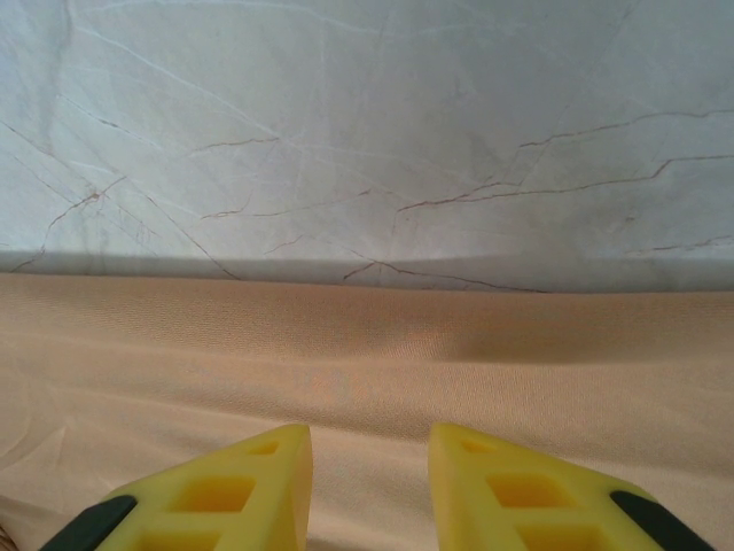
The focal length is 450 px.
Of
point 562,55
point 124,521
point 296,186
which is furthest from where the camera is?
point 296,186

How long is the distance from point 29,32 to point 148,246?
5.7cm

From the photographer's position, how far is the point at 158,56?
10.0 cm

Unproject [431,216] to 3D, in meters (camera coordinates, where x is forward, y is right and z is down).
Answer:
(0.099, 0.015, -0.013)

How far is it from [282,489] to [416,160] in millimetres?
67

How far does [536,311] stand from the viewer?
0.10 meters

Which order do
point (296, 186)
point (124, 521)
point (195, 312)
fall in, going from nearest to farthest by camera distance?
1. point (124, 521)
2. point (296, 186)
3. point (195, 312)

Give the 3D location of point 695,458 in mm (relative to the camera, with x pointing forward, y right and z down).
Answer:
(108, 81, 44)

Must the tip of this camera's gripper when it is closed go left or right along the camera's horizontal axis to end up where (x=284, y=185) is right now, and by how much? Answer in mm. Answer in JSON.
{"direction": "left", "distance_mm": 20}

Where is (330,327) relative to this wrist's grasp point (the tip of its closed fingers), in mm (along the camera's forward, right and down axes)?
(29, -10, -21)

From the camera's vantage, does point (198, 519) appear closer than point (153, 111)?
Yes

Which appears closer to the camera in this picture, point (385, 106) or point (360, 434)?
point (385, 106)

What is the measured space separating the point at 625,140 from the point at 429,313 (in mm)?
54

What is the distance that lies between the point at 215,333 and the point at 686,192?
12.1cm

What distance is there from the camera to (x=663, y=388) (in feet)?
0.34

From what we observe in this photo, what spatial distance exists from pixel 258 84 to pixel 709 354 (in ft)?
0.37

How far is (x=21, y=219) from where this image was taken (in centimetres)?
14.0

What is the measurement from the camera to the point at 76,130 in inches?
4.60

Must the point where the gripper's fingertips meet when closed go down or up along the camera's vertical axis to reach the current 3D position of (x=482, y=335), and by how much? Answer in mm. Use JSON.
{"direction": "up", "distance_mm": 21}

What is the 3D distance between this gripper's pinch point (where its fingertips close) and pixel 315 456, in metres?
0.07

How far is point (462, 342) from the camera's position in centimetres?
11.2

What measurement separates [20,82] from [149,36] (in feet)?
0.15

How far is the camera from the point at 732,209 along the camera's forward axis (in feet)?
0.27

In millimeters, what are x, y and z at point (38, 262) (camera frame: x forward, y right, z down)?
(148, -107, -5)

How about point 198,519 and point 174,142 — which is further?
point 174,142

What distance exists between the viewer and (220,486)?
7.1 cm

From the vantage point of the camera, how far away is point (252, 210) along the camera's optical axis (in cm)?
11.3
